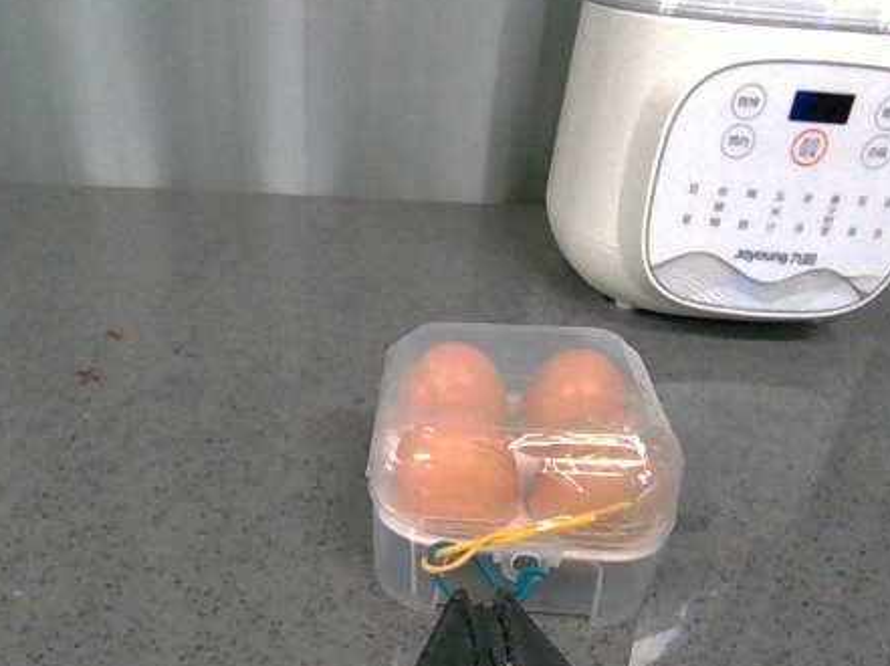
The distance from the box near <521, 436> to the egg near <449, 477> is 0.03 metres.
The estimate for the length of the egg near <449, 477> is 0.04 metres.
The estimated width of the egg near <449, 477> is 0.03 metres.
